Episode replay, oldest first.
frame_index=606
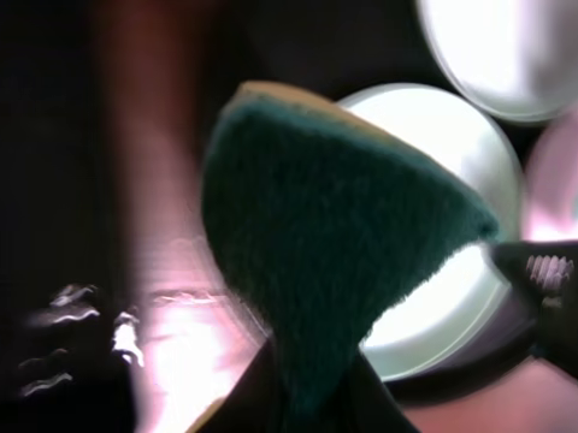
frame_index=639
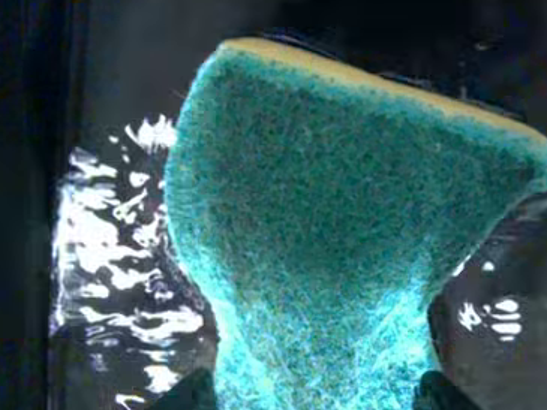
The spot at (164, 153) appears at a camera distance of 119 mm.
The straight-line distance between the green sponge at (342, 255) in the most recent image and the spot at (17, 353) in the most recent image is 94 mm.
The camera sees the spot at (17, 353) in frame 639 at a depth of 131 mm.
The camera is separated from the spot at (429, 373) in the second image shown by 87 mm.
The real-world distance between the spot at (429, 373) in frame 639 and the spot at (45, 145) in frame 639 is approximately 99 mm.
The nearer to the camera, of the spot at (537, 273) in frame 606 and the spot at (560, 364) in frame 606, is the spot at (560, 364) in frame 606.
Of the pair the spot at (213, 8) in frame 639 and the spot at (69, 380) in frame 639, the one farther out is the spot at (69, 380) in frame 639.
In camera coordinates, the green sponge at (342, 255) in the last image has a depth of 90 mm.
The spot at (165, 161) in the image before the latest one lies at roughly 206 mm from the camera.
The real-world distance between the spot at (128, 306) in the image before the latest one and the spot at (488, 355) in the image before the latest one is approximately 269 mm.
